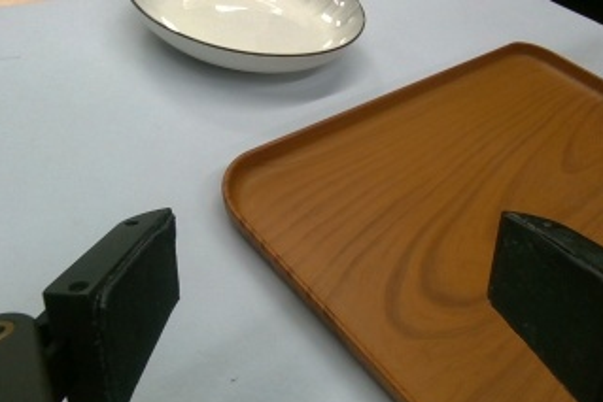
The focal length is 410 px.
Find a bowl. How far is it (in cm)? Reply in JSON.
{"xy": [250, 34], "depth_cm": 32.5}
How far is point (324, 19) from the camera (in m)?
0.348
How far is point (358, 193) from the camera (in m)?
0.234
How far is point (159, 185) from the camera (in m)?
0.215
